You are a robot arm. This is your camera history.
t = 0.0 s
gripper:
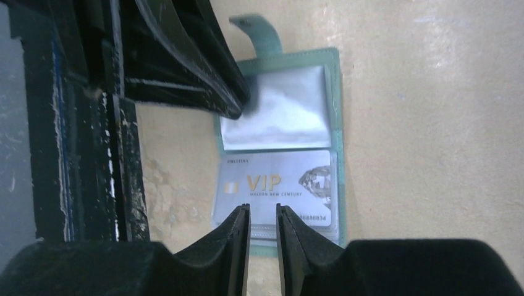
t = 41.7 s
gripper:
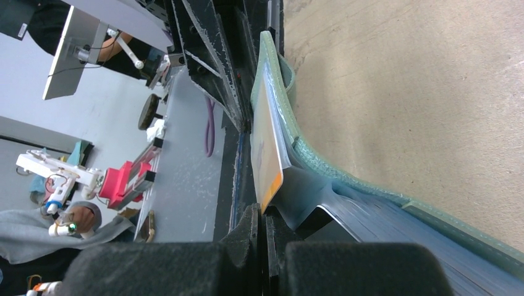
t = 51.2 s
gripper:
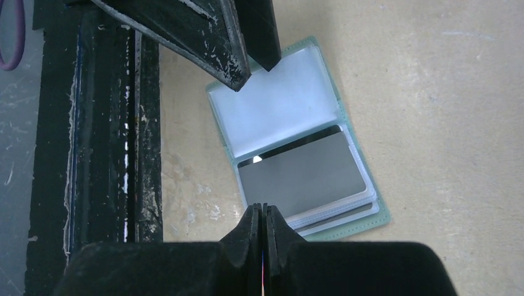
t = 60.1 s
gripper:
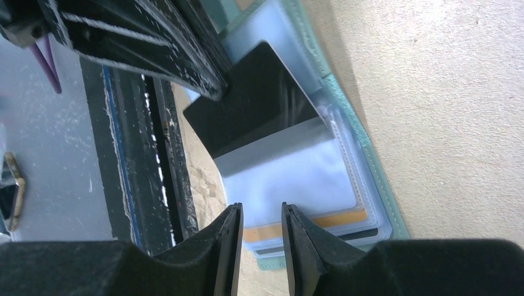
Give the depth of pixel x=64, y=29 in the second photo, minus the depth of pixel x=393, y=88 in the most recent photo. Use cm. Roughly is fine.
87
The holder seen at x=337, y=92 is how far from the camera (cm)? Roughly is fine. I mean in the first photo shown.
20
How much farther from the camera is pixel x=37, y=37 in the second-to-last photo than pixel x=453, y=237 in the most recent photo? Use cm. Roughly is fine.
18
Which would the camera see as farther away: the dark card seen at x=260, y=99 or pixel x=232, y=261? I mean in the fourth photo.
dark card seen at x=260, y=99
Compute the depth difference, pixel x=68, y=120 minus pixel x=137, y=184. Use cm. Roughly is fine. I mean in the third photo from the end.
170
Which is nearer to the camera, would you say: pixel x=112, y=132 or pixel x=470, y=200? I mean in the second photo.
pixel x=470, y=200
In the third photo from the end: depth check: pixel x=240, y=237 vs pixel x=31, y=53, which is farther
pixel x=31, y=53
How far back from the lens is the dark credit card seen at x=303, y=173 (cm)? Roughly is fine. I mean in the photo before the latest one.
20
